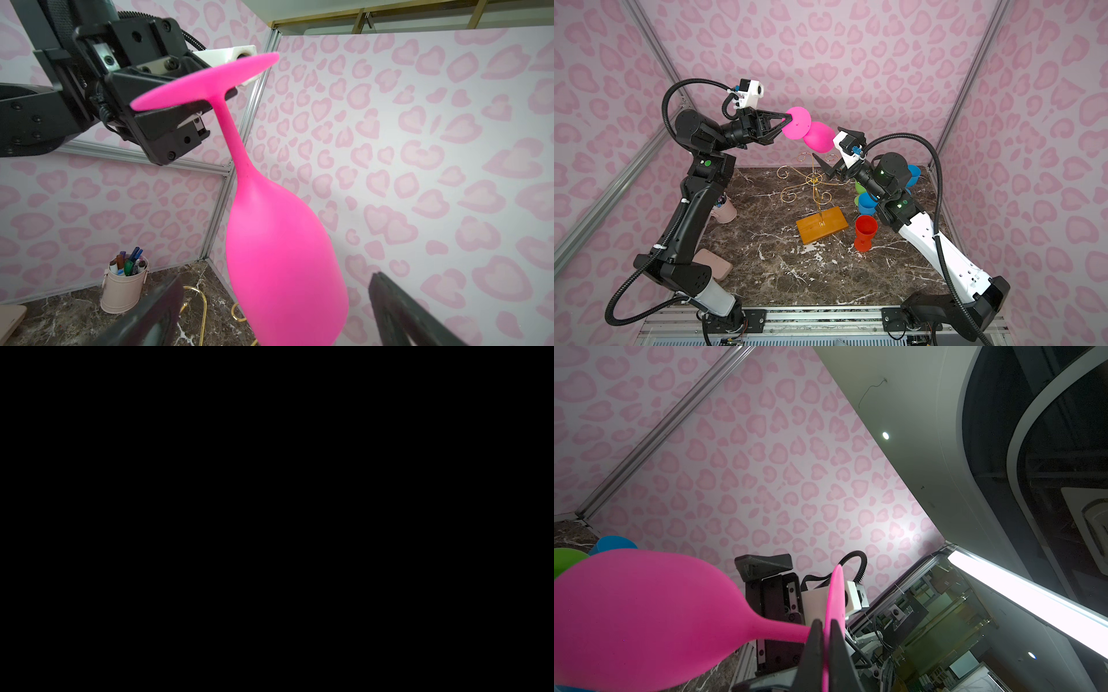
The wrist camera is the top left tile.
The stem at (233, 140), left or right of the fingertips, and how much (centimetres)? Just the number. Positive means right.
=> -2.2
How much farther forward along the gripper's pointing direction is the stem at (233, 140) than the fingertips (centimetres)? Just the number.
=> 4.4
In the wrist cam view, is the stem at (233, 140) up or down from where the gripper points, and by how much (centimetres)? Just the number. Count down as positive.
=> -5.4
